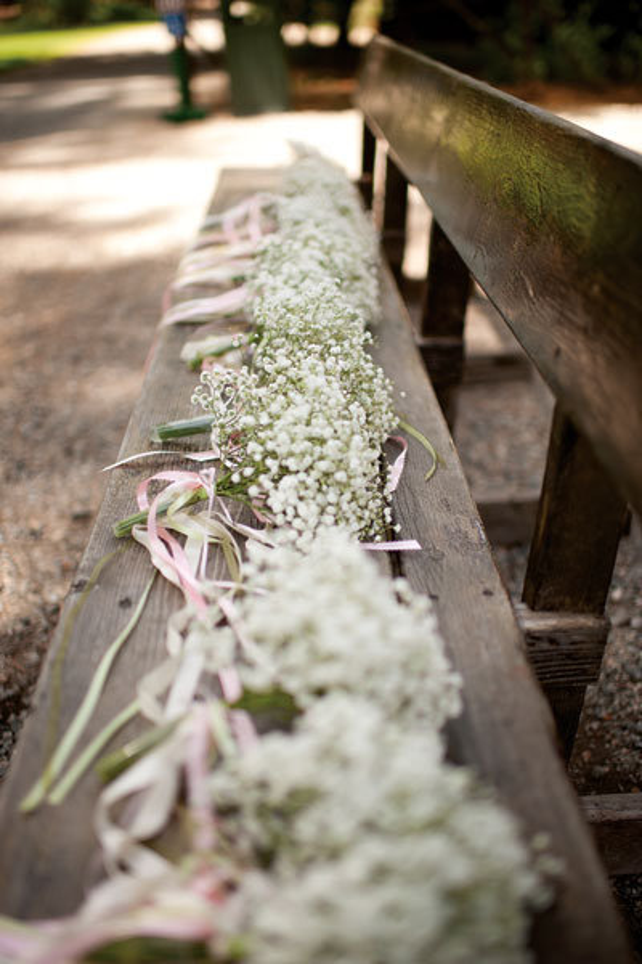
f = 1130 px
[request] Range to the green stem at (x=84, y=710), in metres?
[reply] 0.651 m
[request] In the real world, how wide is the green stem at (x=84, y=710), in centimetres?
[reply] 0.8 cm
